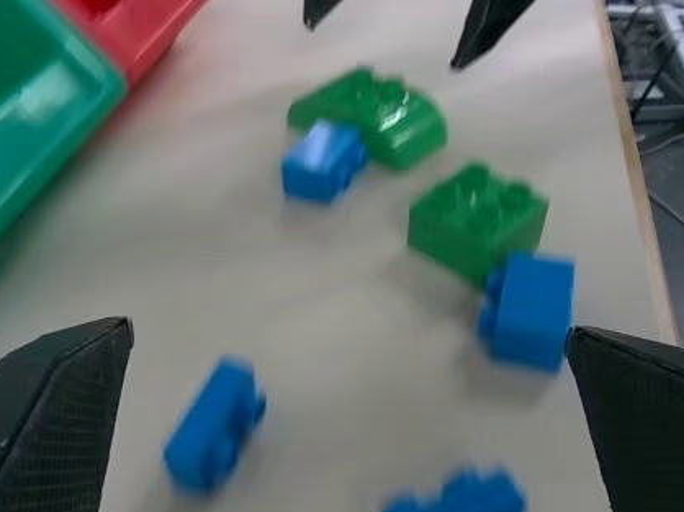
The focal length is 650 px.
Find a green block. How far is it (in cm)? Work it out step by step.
Position in the image: (400, 121)
Edge pixels: (317, 91), (443, 144)
Apparent size = sqrt((443 - 317)^2 + (144 - 91)^2) = 137 px
Actual size: about 5.9 cm
Distance = focal length * actual size / apparent size = 650 * 5.9 / 137 = 28.0 cm
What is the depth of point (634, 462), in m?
0.083
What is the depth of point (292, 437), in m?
0.174
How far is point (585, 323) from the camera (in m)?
0.196
